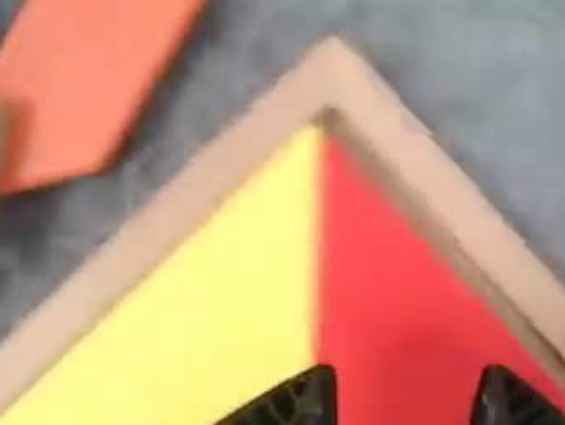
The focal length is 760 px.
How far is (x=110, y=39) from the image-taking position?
0.492ft

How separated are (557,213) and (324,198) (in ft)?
0.166

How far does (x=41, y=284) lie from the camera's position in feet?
0.516

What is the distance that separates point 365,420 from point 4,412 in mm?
70

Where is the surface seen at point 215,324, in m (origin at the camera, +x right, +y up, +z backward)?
(-0.013, -0.022, -0.153)

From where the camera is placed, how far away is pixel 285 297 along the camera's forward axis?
0.502 feet

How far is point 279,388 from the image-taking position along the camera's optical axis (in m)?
0.120

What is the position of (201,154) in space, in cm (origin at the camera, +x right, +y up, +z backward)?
(-1.5, 1.1, -15.2)

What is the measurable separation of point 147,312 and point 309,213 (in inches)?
1.46

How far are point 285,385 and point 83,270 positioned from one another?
53 millimetres

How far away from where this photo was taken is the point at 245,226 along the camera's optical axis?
0.152 metres

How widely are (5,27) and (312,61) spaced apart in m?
0.057

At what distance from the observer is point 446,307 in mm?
153

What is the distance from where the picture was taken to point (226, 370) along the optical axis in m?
0.154

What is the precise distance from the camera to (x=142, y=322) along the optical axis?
0.502ft

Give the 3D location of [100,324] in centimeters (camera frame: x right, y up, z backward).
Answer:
(-3.5, -2.2, -15.3)

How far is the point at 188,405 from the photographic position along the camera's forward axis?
0.154 m
